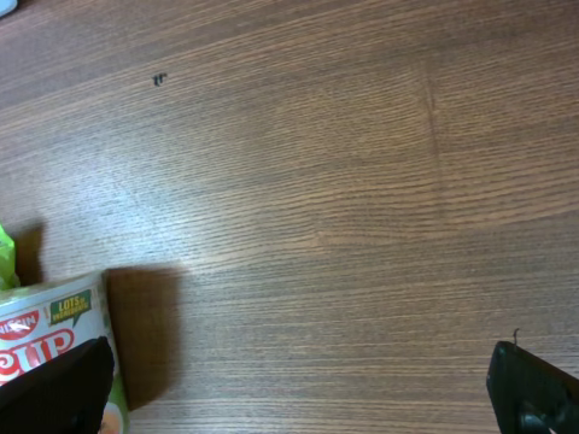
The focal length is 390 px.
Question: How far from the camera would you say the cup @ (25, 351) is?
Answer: 0.206 metres.

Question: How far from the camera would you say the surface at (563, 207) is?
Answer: 0.205 metres.

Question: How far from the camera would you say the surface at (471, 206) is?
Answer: 0.218 metres.

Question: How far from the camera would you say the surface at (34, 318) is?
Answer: 0.209 metres.

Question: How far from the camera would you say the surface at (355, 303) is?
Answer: 0.235 metres.

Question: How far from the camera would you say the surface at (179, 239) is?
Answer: 0.267 metres.

